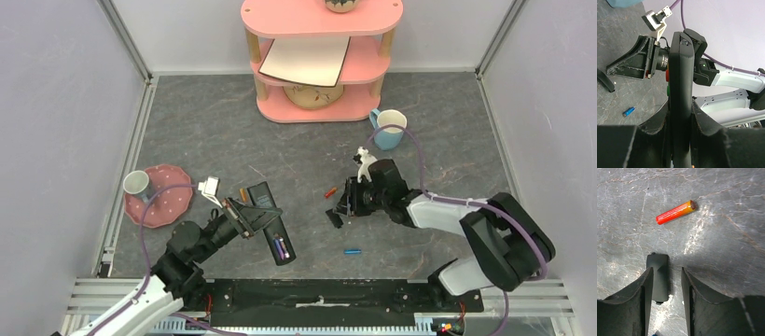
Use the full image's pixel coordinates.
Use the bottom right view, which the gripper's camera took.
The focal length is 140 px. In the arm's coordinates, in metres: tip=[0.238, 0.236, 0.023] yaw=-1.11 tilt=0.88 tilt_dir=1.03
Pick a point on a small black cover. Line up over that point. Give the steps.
Small black cover: pixel (658, 274)
Where the gripper would land: (673, 267)
Offset right in the picture ≈ -0.013 m
Offset up in the picture ≈ -0.007 m
Picture right, in the arm's axes = (cos(yaw), sin(yaw)) = (cos(-1.11), sin(-1.11)) = (0.445, -0.896)
Picture up, in the arm's axes = (-sin(yaw), cos(yaw)) = (0.896, 0.445)
Move = offset right × picture right + offset up × picture up = -0.013 × (0.445, -0.896) + (-0.007) × (0.896, 0.445) = (-0.012, 0.009) m
New position = tip + move = (0.238, 0.236) + (-0.012, 0.009) = (0.226, 0.245) m
Distance to move = √((-0.012)² + 0.009²) = 0.015 m
Lined up to begin with (within 0.02 m)? 0.015 < 0.02, so yes
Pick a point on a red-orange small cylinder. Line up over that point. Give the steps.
Red-orange small cylinder: pixel (674, 212)
Where the gripper would land: (673, 267)
Offset right in the picture ≈ 0.009 m
Offset up in the picture ≈ 0.059 m
Picture right, in the arm's axes = (cos(yaw), sin(yaw)) = (cos(-1.11), sin(-1.11)) = (0.445, -0.896)
Picture up, in the arm's axes = (-sin(yaw), cos(yaw)) = (0.896, 0.445)
Move = offset right × picture right + offset up × picture up = 0.009 × (0.445, -0.896) + 0.059 × (0.896, 0.445) = (0.057, 0.018) m
New position = tip + move = (0.238, 0.236) + (0.057, 0.018) = (0.295, 0.254) m
Distance to move = √(0.057² + 0.018²) = 0.060 m
Lined up to begin with (within 0.02 m)? 0.060 ≥ 0.02, so no
